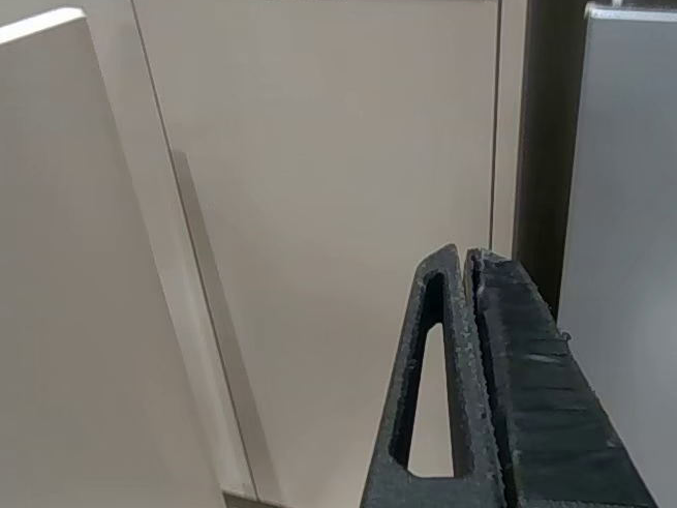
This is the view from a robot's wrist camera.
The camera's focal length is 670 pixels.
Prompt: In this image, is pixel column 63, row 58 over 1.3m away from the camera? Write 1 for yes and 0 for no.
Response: 0

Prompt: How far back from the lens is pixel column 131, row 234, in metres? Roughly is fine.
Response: It's 0.62m away.

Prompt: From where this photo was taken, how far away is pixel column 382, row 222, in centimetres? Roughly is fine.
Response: Around 60cm.

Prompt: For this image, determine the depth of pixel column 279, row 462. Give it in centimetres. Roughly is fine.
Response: 86cm, roughly.

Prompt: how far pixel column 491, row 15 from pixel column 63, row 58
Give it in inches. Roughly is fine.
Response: About 13in.

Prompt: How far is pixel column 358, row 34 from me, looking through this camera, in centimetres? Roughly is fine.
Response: It's roughly 52cm from the lens.

